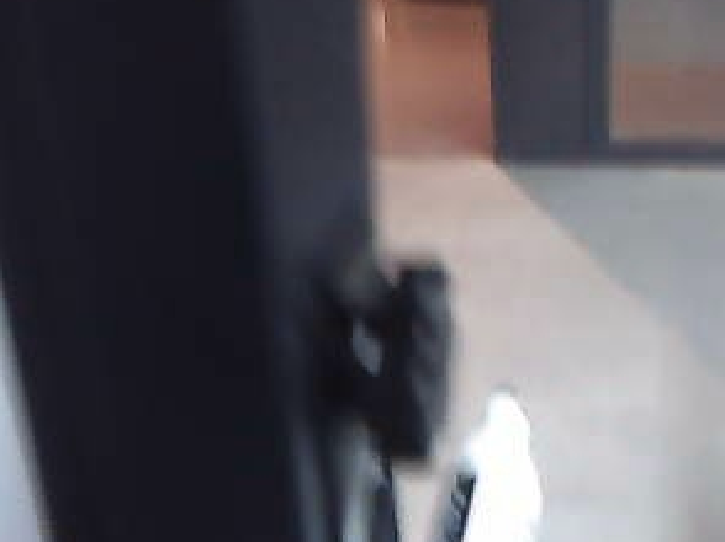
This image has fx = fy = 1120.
Input: Which of these is closer to the viewer: the point at (553,161) or the point near (395,353)?
Output: The point near (395,353)
Input: how far apart the point near (151,203) and the point near (395,353)
Output: 0.03 m
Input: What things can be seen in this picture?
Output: A tall dark upright panel with a black fitting on its edge, a bright white object at the bottom, a pale surface, and dark frames with orange-brown areas behind.
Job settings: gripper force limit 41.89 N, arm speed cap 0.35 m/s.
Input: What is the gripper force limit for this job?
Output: The gripper force limit is 41.89 N.
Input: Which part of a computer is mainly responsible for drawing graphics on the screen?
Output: The graphics processor (GPU).
Input: Along the viewing direction, how far away is the point near (151,203)?
Output: 0.10 m
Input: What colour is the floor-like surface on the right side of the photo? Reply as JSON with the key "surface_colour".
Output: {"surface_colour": "pale beige and grey"}
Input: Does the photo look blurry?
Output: Yes, it's blurry.
Input: How distant is the point at (573,126) from the point at (85,67)?
Output: 2.83 m
